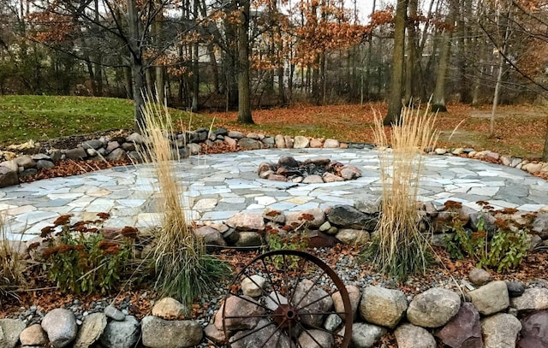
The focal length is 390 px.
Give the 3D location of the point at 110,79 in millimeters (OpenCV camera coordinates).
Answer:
(-5551, -3218, 13195)

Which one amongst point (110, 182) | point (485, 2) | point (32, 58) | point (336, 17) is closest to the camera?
point (110, 182)

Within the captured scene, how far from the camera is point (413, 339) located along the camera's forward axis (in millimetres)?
2113

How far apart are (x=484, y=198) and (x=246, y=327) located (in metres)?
2.37

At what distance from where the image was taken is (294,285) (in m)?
2.17

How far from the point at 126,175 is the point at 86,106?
4.47 m

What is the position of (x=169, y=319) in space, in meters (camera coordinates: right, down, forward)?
(-0.53, 0.75, 2.00)

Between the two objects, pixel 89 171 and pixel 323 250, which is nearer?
pixel 323 250

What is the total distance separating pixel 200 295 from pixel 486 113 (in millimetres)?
11500

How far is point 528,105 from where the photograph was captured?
476 inches

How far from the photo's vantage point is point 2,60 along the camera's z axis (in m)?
10.6

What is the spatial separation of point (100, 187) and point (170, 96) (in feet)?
32.3

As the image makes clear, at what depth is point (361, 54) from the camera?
14703 mm

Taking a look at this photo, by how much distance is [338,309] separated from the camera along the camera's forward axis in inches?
85.3

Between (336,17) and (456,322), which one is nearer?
(456,322)

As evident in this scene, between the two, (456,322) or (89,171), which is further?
(89,171)

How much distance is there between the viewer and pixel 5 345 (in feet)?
6.11

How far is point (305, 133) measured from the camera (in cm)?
774

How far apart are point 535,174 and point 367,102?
10298 mm

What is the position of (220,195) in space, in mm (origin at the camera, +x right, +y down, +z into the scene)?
(-471, 188, 3430)

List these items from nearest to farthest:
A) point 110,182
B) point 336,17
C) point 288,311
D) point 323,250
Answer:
point 288,311 < point 323,250 < point 110,182 < point 336,17

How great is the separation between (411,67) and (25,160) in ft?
32.0

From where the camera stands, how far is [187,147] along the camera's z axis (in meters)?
5.57
